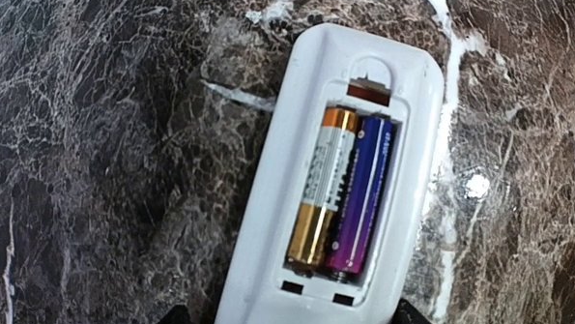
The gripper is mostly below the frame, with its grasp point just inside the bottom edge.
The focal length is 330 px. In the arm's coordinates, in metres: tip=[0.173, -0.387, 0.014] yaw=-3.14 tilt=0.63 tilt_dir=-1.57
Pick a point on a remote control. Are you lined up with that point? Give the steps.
Remote control: pixel (258, 242)
Spot straight below the gripper: (291, 321)
Gap right in the image ≈ -0.009 m
Gap up in the image ≈ 0.026 m
Image right, in the arm's axes = (cos(yaw), sin(yaw)) = (cos(-3.14), sin(-3.14)) = (-1.000, -0.002)
Image up, in the arm's axes = (-sin(yaw), cos(yaw)) = (0.002, -1.000)
Move = gap right × image right + gap up × image up = -0.009 × (-1.000, -0.002) + 0.026 × (0.002, -1.000) = (0.009, -0.026) m
New position = tip + move = (0.173, -0.387) + (0.009, -0.026) = (0.182, -0.413) m
Distance to move = √(0.009² + (-0.026)²) = 0.028 m
Lined up (within 0.02 m)? 0.028 ≥ 0.02, so no
